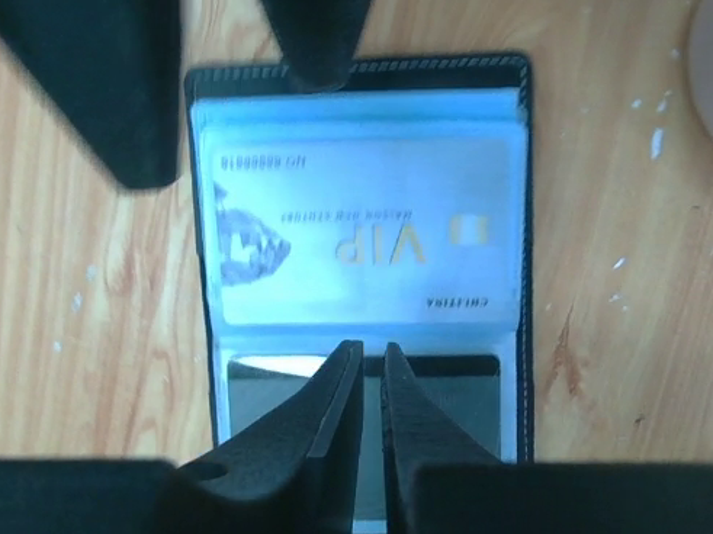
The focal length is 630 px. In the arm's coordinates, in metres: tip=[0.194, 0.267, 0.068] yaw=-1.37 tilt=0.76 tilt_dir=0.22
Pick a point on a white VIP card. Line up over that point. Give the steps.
White VIP card: pixel (356, 228)
Spot straight below the gripper: (376, 323)
Offset right in the picture ≈ -0.005 m
Offset up in the picture ≈ 0.029 m
Picture right, in the arm's axes = (cos(yaw), sin(yaw)) = (cos(-1.37), sin(-1.37)) = (0.199, -0.980)
Picture up, in the arm's axes = (-sin(yaw), cos(yaw)) = (0.980, 0.199)
Move = offset right × picture right + offset up × picture up = -0.005 × (0.199, -0.980) + 0.029 × (0.980, 0.199) = (0.027, 0.011) m
Target = tip + move = (0.194, 0.267) + (0.027, 0.011) = (0.221, 0.278) m
Length of the move = √(0.027² + 0.011²) = 0.029 m
Lined up before moving (within 0.02 m)? 0.029 ≥ 0.02, so no
